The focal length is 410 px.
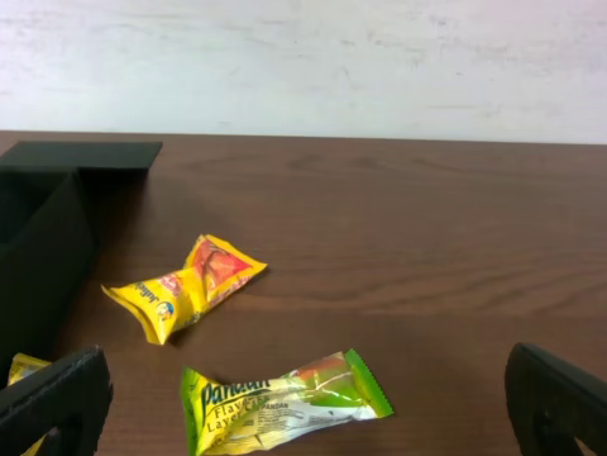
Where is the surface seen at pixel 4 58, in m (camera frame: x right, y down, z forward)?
(-0.416, -0.235, 0.561)

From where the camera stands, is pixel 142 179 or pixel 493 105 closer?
pixel 142 179

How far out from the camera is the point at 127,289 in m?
0.29

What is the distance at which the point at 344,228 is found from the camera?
1.379 ft

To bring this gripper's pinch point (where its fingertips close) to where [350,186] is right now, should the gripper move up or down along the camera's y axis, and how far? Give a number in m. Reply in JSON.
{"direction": "up", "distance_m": 0.083}

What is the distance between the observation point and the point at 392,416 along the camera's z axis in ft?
0.84

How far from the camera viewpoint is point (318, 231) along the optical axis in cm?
41.5

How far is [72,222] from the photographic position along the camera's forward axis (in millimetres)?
331

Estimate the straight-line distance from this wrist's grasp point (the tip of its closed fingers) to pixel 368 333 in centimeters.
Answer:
22.5

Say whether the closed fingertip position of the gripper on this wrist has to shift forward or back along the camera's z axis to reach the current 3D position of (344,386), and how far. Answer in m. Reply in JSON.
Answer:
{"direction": "forward", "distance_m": 0.155}

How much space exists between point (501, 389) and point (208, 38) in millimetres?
520

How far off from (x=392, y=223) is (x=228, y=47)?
33.0cm

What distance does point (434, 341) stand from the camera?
306 mm

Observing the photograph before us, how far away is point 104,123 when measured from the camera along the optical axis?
611 mm

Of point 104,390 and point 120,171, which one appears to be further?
point 120,171

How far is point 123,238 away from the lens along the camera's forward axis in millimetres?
396

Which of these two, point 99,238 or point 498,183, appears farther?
point 498,183

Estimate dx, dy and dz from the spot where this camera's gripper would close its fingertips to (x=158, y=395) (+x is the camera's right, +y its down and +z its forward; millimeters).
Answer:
(-93, 74, 169)

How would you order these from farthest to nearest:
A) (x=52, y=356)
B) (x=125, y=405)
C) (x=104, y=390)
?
(x=52, y=356), (x=125, y=405), (x=104, y=390)

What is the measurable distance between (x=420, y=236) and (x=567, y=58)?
36.7 centimetres

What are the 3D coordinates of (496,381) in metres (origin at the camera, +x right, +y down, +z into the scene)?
(0.131, 0.105, 0.279)

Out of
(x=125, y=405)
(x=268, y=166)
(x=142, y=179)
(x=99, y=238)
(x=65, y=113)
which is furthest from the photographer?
(x=65, y=113)

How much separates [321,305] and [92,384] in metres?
0.25

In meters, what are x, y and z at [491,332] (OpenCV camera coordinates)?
(0.144, 0.080, 0.315)

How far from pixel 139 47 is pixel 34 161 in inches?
7.99

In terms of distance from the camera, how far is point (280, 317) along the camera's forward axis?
12.66 inches

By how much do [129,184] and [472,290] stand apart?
386 mm
